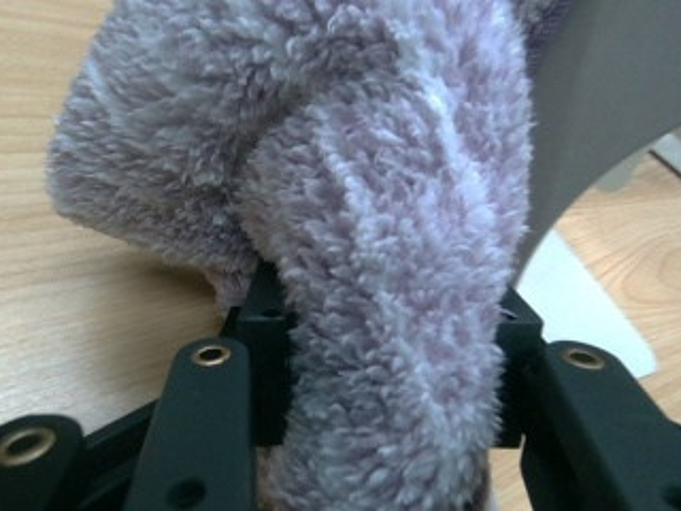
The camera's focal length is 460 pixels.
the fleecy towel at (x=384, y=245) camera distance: 2.8 inches.
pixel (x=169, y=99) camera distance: 2.9 inches.
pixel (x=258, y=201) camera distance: 3.2 inches.
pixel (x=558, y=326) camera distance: 6.7 inches.
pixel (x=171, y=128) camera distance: 3.0 inches.
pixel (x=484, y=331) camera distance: 2.9 inches.
